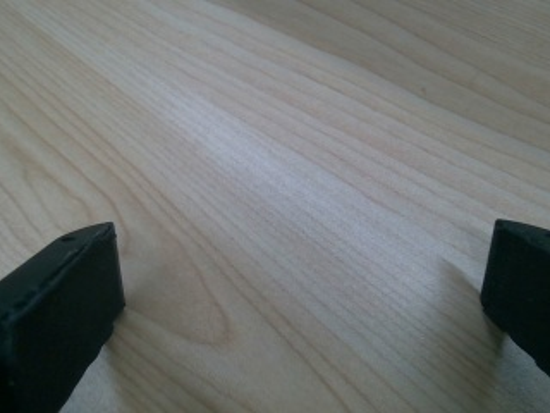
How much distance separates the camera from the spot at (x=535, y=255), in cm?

around 7.2 centimeters

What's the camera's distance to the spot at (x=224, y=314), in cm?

around 9.6 centimeters

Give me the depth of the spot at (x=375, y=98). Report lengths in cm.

around 12.8 centimeters

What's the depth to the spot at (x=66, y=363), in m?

around 0.064 meters

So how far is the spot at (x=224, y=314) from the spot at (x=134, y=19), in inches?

around 4.7 inches

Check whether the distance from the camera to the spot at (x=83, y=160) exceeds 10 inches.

no

